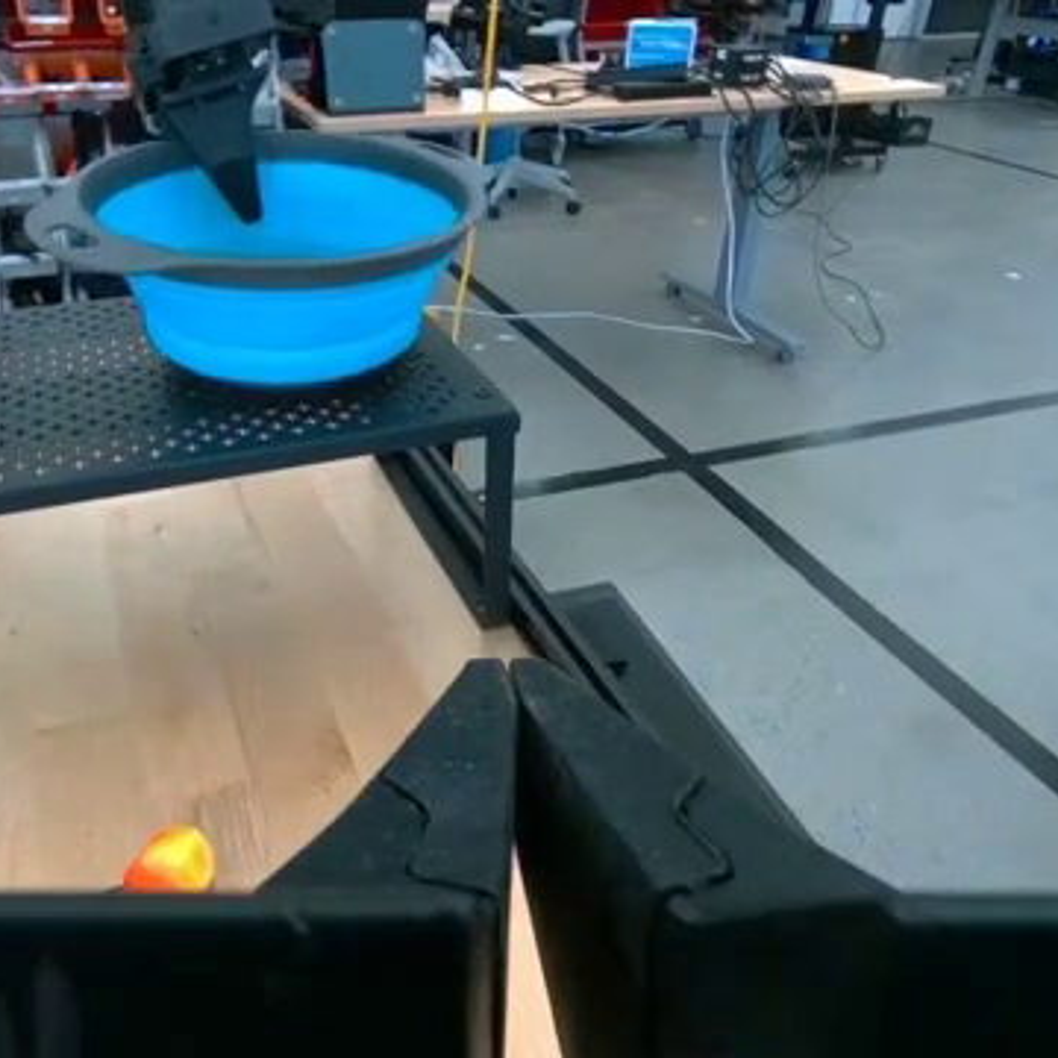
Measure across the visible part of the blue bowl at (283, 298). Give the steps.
Actual span ≈ 18.5 cm
Edge pixels: (29, 234), (436, 275)
Span in the image = √((436 - 29)² + (275 - 234)²) = 409 px
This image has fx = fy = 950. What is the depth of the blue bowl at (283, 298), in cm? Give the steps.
Depth = focal length × actual span / span in the image = 950 × 18.5 / 409 = 43.0 cm
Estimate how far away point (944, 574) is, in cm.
206.9
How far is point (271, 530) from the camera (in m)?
0.620
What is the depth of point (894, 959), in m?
0.034
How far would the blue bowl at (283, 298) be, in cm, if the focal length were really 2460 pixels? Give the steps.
Depth = focal length × actual span / span in the image = 2460 × 18.5 / 409 = 111.3 cm
